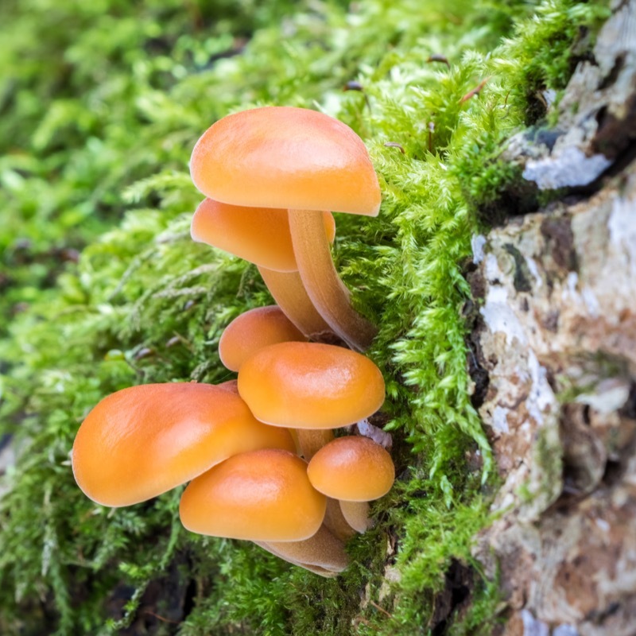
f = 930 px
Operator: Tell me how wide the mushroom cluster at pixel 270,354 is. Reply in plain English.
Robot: That'd be about 5.5 centimeters.
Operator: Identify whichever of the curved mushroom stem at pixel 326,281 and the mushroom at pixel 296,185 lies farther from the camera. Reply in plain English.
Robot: The curved mushroom stem lies farther out.
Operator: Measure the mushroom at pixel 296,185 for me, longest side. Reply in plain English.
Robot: Roughly 4.9 centimeters at its longest.
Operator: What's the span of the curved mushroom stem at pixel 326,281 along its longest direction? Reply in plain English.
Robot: Estimated 3.4 centimeters.
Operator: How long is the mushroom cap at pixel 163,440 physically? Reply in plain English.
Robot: around 4.3 centimeters
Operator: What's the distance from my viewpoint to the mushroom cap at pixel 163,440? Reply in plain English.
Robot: That's 18.1 centimeters.
